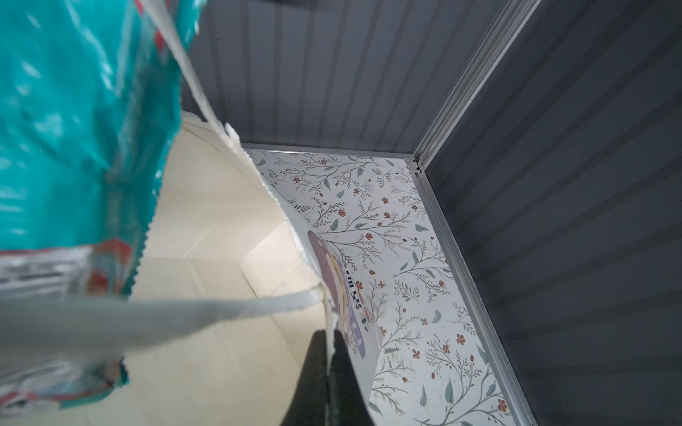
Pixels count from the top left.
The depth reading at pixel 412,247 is 509mm.
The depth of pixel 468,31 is 471mm.
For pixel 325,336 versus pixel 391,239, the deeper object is pixel 391,239.
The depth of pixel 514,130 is 455mm.
